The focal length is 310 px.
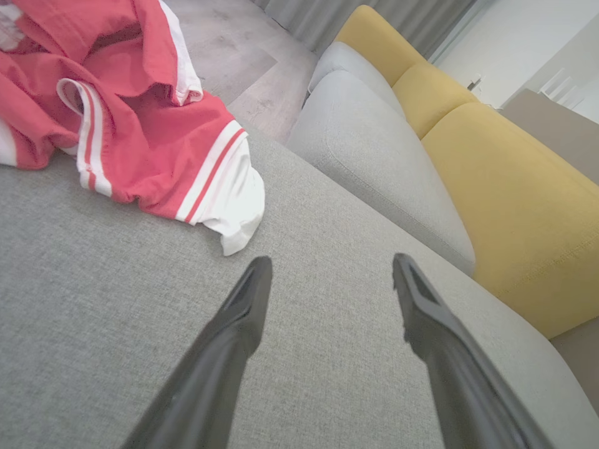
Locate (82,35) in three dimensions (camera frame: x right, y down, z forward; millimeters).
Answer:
(-158, -138, 236)

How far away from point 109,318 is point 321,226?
0.689 ft

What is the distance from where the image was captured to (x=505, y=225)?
2.695 ft

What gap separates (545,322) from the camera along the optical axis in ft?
2.488

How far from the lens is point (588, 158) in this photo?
3.418 ft

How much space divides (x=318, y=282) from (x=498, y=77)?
2.277 m

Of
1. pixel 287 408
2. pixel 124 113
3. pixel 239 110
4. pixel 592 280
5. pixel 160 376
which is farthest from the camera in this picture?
pixel 239 110

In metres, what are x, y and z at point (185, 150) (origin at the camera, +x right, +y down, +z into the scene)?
(-0.086, -0.056, 0.244)

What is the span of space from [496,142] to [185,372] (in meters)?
1.304

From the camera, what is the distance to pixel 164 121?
0.852 ft

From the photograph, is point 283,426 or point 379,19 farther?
point 379,19

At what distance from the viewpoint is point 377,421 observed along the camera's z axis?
20.9 centimetres

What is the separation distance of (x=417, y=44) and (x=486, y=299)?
3.543 meters

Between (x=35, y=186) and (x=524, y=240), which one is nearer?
(x=35, y=186)

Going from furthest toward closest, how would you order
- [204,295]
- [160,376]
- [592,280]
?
[592,280] > [204,295] > [160,376]

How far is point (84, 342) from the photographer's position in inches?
6.12

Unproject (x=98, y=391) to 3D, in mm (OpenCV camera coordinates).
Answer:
(-94, 79, 146)

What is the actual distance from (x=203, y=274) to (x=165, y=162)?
0.093 meters

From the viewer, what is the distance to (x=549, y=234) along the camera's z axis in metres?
0.698

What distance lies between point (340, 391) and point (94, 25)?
0.328 m

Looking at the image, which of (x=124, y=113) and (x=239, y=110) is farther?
(x=239, y=110)

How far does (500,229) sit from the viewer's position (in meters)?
0.828

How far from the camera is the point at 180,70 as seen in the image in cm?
29.1
